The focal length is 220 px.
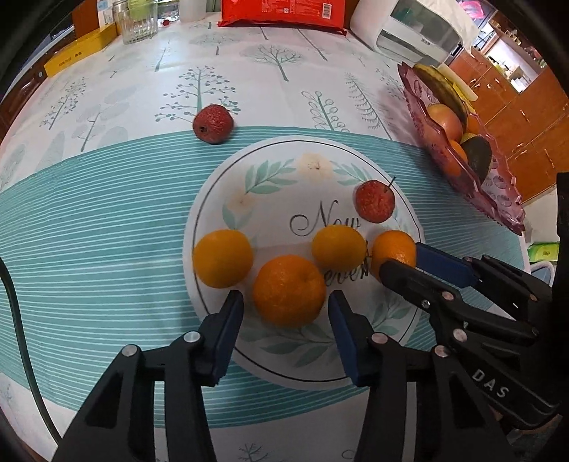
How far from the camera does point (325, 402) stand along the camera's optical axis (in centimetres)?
11.9

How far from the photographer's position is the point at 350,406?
0.120 m

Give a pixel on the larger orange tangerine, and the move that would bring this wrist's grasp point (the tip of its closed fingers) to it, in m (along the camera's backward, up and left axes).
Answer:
(288,290), offset (0.027, 0.011, -0.003)

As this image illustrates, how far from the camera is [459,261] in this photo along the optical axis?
114 millimetres

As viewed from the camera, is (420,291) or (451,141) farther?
(451,141)

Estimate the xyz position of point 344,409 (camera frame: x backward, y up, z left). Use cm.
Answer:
(-11.9, -12.2, -4.4)

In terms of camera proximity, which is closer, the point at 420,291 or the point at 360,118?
the point at 420,291

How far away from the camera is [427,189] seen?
20.2 centimetres

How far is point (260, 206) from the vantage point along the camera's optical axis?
5.95 inches

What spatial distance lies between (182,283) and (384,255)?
0.424 ft

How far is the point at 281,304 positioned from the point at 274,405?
0.077 meters

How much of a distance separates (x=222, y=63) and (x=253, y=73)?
0.049 metres

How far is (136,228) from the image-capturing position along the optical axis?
12.7 centimetres

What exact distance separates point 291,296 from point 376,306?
83 millimetres

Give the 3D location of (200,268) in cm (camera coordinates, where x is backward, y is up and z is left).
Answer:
(-10.7, -1.4, 4.3)

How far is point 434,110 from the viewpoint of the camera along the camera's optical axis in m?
0.178

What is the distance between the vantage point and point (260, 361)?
0.120 meters

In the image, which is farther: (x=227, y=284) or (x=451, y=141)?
(x=451, y=141)
